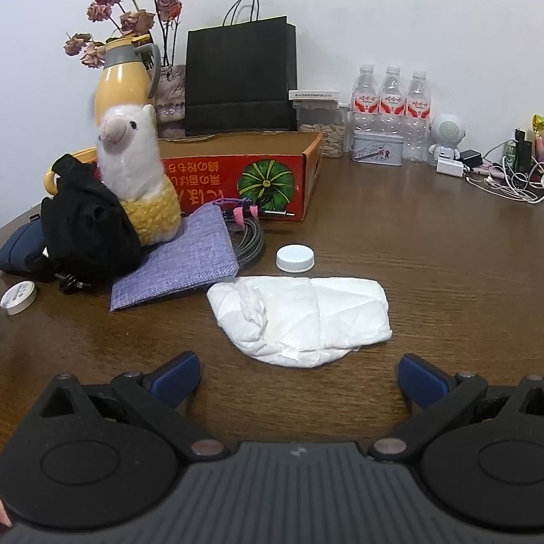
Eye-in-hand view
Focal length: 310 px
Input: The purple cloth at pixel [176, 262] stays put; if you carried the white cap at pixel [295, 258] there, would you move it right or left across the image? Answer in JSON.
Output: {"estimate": "left"}
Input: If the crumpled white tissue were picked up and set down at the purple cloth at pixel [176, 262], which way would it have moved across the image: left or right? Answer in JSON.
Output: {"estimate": "left"}
